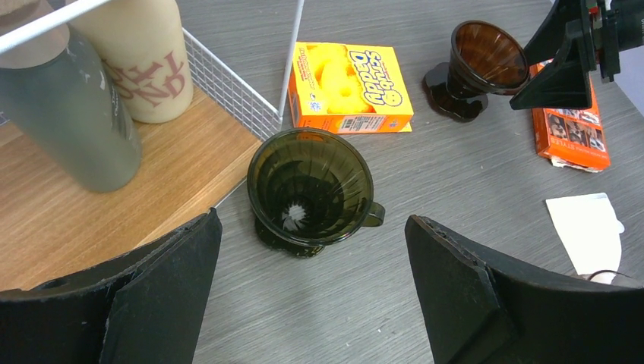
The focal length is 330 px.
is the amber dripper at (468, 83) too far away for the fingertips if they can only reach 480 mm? No
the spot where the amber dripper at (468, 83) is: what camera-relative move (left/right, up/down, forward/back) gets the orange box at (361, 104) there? 131 mm to the right, 31 mm up, 22 mm forward
